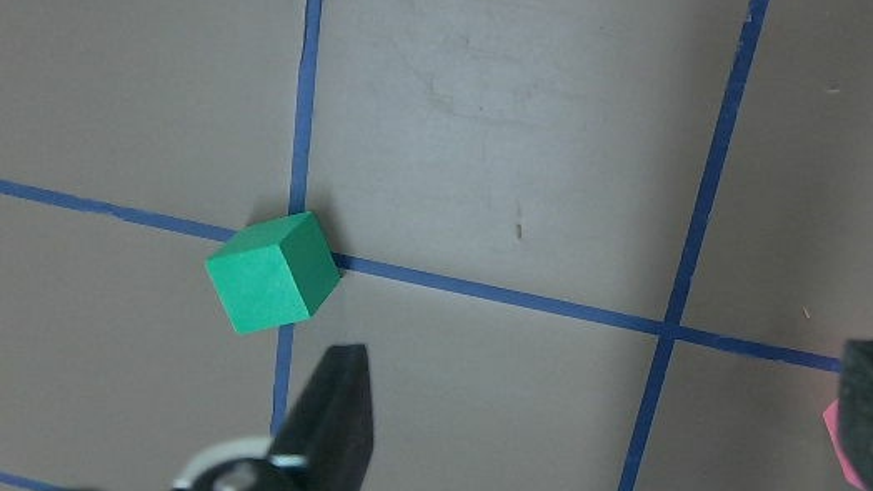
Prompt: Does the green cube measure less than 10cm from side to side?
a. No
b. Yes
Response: b

